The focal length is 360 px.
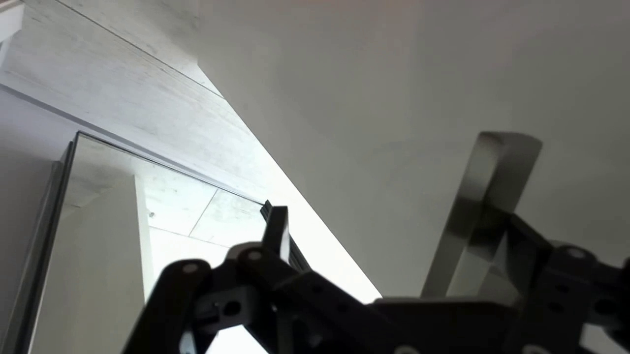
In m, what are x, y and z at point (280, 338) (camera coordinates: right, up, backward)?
(-0.010, -0.044, -0.099)

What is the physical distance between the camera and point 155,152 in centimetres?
107.3

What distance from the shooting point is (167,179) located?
113.3 cm

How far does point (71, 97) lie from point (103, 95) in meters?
0.070

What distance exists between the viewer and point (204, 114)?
108.8 centimetres

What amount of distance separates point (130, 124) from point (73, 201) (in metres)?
0.282

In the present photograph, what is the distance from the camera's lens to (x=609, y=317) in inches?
4.46

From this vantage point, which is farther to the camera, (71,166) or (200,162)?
(200,162)

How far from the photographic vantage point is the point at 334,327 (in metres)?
0.078

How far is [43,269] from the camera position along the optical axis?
0.366m

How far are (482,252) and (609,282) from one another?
0.045 metres

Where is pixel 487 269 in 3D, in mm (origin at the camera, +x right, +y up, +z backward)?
(72, -38, -153)

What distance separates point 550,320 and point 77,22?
105.1cm

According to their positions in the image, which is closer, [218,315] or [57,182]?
[218,315]

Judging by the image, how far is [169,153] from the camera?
1.095m

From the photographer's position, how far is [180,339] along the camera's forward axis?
0.082 metres

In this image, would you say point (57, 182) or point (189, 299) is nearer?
point (189, 299)
